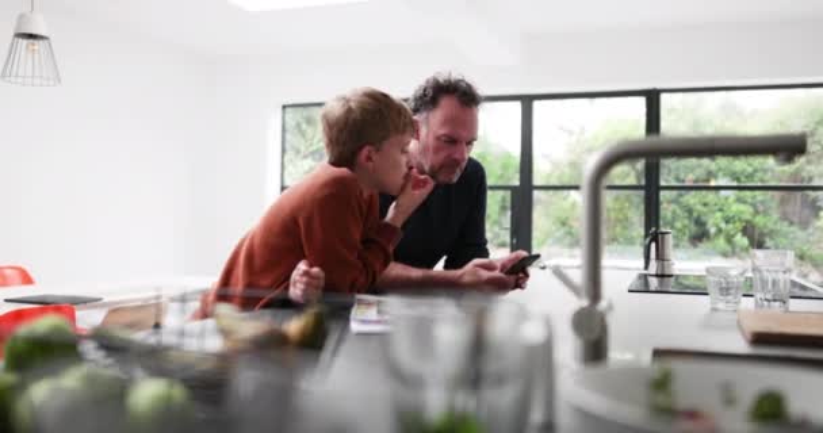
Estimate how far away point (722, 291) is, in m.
1.710
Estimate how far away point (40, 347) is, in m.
0.629
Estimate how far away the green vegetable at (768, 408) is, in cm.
61.7
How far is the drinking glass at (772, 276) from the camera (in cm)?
166.3
